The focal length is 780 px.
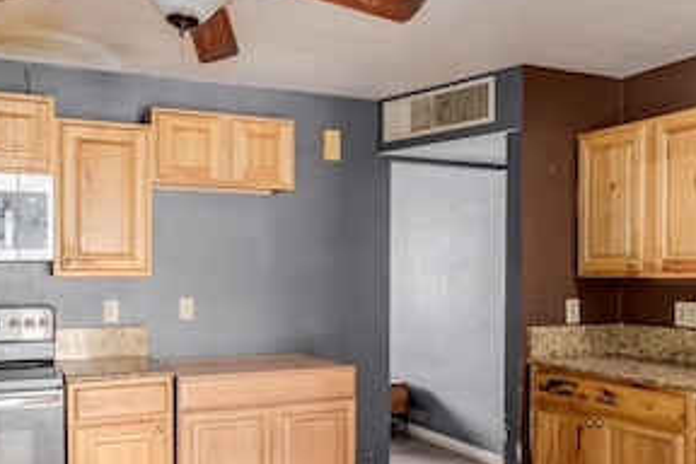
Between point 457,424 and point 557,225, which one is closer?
point 557,225

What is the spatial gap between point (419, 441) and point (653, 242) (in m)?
2.95

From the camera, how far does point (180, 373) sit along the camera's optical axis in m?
3.68

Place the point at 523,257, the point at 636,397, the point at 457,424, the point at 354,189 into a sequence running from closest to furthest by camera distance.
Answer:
the point at 636,397
the point at 523,257
the point at 354,189
the point at 457,424

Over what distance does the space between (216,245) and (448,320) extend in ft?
7.53

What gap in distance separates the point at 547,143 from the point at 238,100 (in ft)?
5.70

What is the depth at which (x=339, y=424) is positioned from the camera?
158 inches

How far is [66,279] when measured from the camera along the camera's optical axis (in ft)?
12.9

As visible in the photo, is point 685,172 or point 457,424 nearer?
point 685,172

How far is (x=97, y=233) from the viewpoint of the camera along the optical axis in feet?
12.1

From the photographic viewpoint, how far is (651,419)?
3.38m

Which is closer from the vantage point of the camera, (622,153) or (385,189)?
(622,153)

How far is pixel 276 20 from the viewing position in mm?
3318

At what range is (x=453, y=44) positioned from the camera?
3723 millimetres

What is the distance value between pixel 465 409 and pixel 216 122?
9.82 ft

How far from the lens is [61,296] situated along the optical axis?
12.9ft

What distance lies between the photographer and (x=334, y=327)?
4.76 metres

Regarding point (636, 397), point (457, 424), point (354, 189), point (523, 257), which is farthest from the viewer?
point (457, 424)

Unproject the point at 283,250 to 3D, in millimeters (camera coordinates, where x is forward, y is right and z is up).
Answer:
(4612, -385, -112)

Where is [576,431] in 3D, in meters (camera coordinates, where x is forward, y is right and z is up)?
(3.76, 1.09, -0.96)

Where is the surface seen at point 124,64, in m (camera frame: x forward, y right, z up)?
(4.00, -1.15, 0.86)

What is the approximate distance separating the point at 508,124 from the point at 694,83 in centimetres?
90

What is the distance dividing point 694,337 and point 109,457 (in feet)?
9.44
